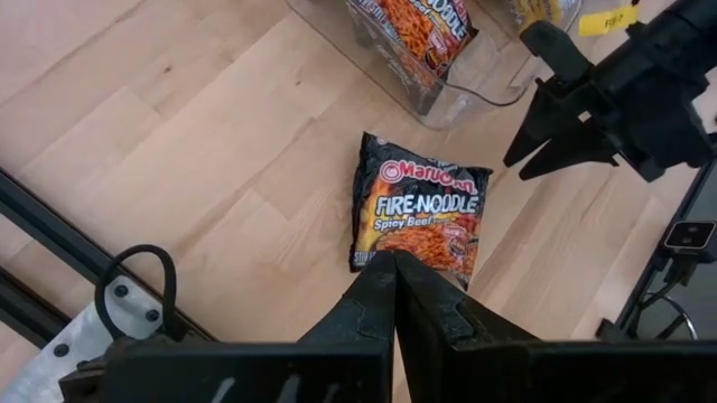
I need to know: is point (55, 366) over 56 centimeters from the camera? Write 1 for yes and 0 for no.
0

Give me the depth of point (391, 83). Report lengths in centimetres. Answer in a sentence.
It's roughly 38.2 centimeters from the lens.

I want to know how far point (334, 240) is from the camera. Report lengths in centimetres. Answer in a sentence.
It's 35.0 centimeters away.

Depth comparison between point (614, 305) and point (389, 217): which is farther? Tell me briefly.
Probably point (614, 305).

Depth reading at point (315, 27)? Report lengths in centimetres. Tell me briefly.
36.5 centimeters, roughly.

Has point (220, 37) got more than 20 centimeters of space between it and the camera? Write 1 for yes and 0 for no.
1

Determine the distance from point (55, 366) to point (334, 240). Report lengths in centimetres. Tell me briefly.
Roughly 22.9 centimeters.

